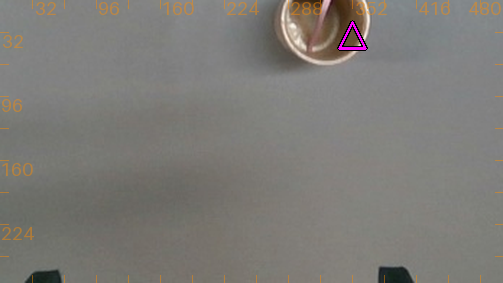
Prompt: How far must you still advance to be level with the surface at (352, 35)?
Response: 42 centimetres forward.

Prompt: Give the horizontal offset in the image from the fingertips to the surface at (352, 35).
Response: Around 11 centimetres right.

